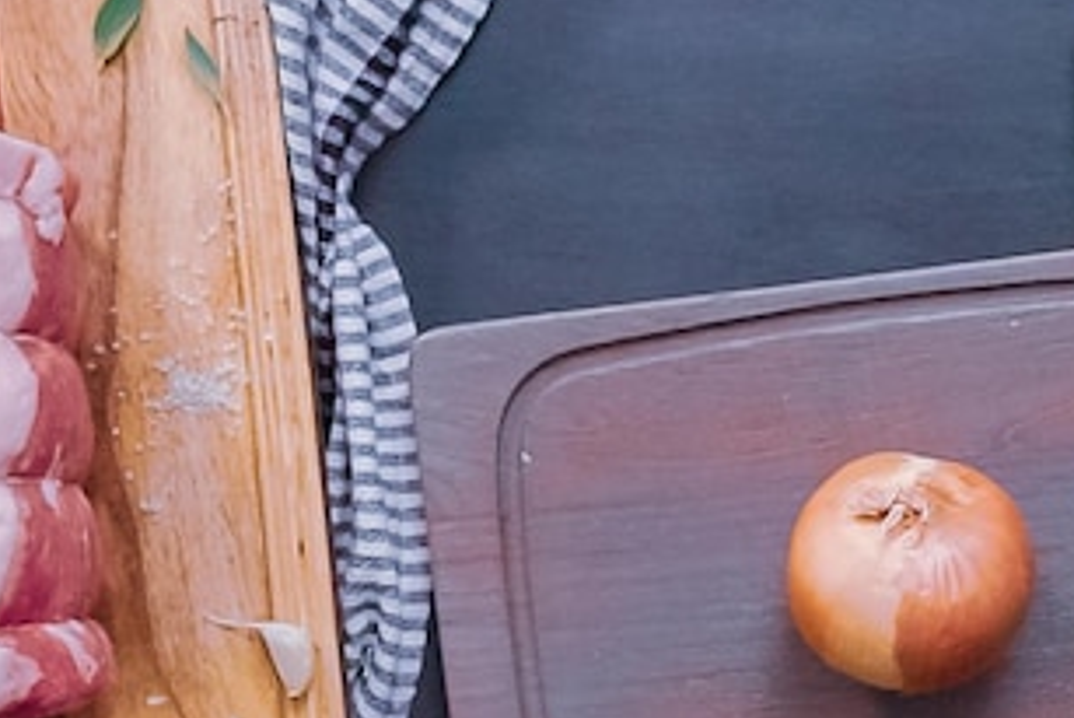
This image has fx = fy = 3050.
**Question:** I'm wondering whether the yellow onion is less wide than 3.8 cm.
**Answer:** No.

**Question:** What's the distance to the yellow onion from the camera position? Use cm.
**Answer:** It's 87.9 cm away.

